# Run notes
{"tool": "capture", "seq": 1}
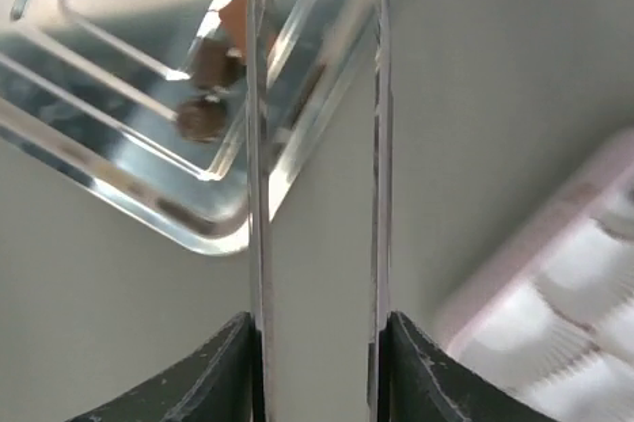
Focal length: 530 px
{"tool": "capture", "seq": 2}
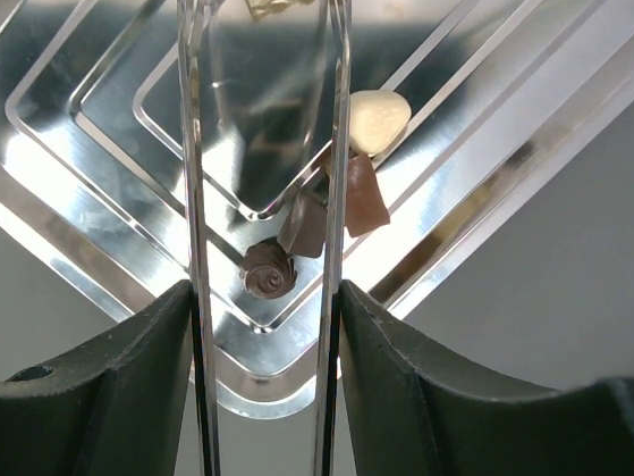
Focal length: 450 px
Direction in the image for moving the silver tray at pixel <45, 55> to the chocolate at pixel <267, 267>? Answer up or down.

Down.

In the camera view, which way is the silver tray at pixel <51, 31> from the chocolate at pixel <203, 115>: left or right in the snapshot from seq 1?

Left.

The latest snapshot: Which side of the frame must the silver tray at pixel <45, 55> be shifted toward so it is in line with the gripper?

Right.

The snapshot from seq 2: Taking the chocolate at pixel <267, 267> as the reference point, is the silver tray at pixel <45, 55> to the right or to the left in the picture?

Left.

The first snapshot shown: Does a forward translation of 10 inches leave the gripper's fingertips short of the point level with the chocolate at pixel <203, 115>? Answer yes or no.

No.

